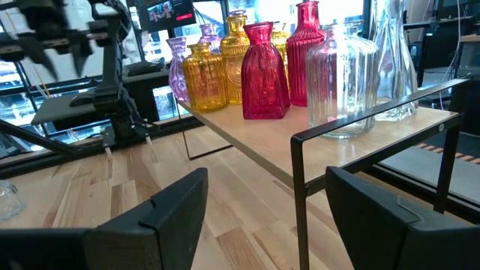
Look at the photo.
Question: Please state how far the red vase at (265, 104) has to travel left/right, up/down and forward/back, in directions relative to the camera, to get to the yellow vase at (204, 72).
Answer: left 8.3 centimeters / up 5.2 centimeters / forward 5.0 centimeters

Question: Is the yellow vase at (204, 72) too wide relative to a 3 centimeters gripper opening?
Answer: yes

Question: The red vase at (265, 104) wider than 9 centimeters?
Answer: no

